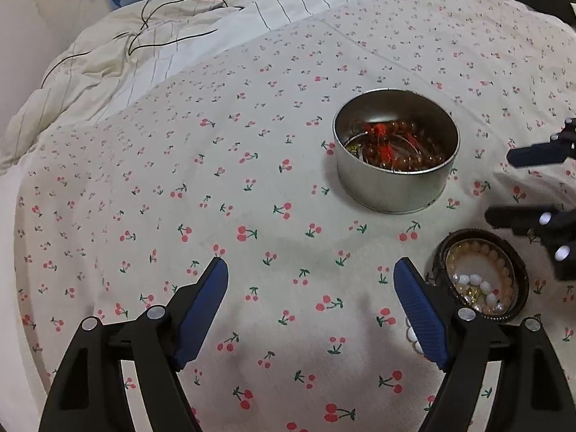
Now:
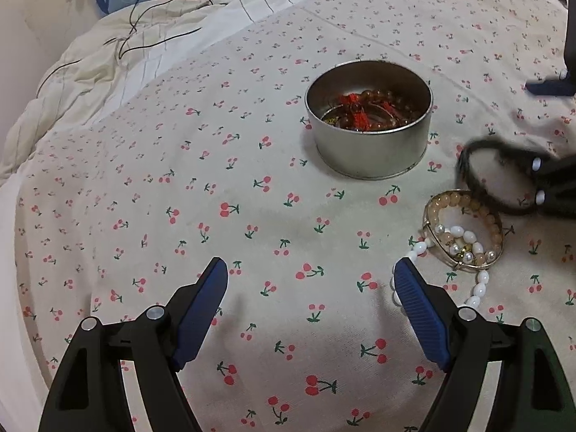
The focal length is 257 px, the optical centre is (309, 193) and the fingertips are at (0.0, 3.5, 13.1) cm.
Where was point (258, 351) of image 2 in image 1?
[275, 378]
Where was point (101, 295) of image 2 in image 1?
[105, 308]
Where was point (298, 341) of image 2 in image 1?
[318, 370]
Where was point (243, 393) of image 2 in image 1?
[259, 417]
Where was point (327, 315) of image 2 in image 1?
[347, 348]
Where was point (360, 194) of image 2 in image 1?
[381, 229]
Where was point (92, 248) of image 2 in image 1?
[94, 256]
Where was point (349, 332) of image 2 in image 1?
[368, 364]
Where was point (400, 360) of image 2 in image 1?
[414, 390]
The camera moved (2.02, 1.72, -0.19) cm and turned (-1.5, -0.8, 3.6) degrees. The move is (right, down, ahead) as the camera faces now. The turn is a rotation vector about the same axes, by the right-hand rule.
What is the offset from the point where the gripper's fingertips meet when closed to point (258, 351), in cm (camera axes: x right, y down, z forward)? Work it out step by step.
Same point in image 1: (275, 378)
Lens distortion: too large to triangulate
Estimated depth ≈ 13.9 cm
Right of the camera ≈ -3.2 cm
Down from the camera ≈ 10.0 cm
Offset = (right, down, depth) − fingertips = (-3.2, 10.0, 13.9) − (0.0, 3.5, 13.1) = (-3.2, 6.5, 0.8) cm
Between the fingers? no
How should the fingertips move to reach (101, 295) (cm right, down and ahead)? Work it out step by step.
Same point in image 1: (105, 308)
Lens distortion: too large to triangulate
Estimated depth ≈ 18.2 cm
Right of the camera ≈ -21.2 cm
Down from the camera ≈ 10.4 cm
Offset = (right, down, depth) − fingertips = (-21.2, 10.4, 18.2) − (0.0, 3.5, 13.1) = (-21.2, 6.9, 5.1) cm
Between the fingers? no
